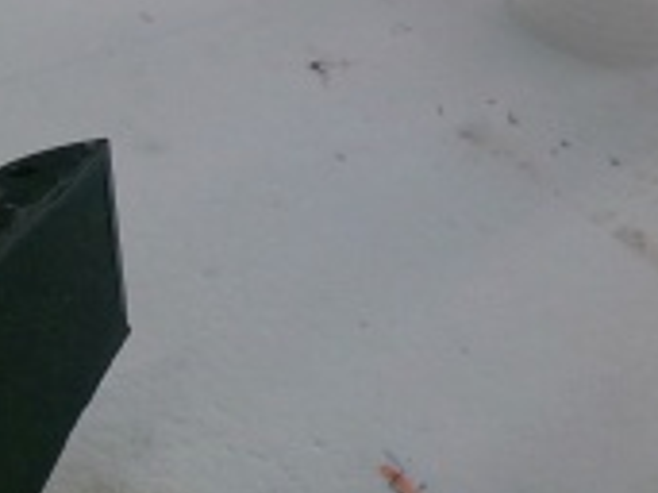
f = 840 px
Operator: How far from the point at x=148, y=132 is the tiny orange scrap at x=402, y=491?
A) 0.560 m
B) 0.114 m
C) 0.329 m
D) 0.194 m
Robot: B)
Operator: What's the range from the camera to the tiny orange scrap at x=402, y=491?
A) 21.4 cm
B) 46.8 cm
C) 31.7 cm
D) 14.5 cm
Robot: D)
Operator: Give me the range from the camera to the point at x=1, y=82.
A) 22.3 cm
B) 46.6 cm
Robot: A)
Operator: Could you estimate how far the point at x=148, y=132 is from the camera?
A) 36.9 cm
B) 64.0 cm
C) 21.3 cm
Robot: C)
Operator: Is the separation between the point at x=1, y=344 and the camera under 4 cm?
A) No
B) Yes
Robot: A)
